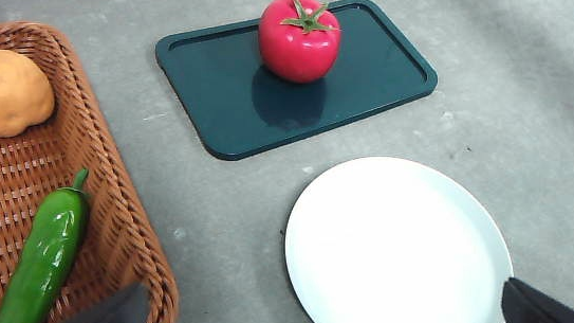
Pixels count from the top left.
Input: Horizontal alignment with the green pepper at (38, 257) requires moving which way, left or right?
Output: left
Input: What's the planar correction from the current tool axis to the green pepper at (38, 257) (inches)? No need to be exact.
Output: left 7 in and down 3 in
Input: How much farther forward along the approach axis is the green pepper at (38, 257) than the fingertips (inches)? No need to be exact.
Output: 6 in
